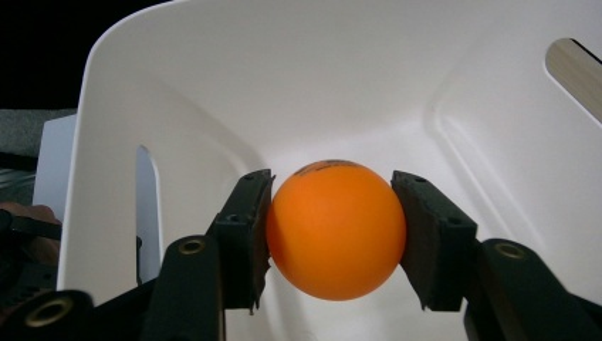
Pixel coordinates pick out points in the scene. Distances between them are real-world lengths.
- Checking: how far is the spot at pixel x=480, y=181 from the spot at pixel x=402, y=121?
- roughly 83 millimetres
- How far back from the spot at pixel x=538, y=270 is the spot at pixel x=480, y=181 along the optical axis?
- roughly 195 millimetres
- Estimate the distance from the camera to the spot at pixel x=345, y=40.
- roughly 207 millimetres
